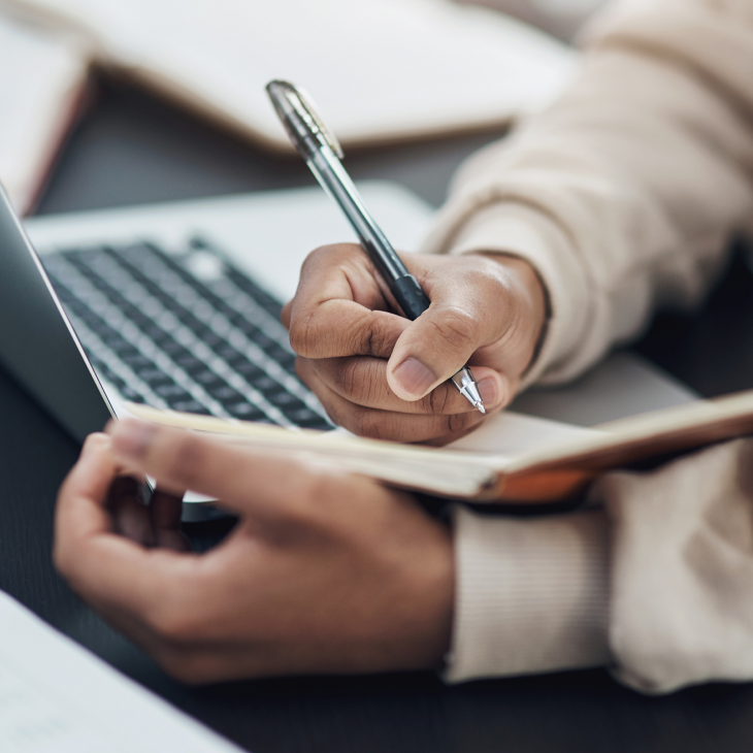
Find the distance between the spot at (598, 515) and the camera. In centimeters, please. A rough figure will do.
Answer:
42 centimeters.
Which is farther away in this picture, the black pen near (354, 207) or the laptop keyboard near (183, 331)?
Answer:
The laptop keyboard.
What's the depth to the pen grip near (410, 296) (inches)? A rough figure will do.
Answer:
17 inches.
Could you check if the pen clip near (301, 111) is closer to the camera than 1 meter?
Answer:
Yes.
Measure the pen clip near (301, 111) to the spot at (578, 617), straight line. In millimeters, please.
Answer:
208 millimeters.
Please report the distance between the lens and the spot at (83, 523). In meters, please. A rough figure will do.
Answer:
0.37 meters.
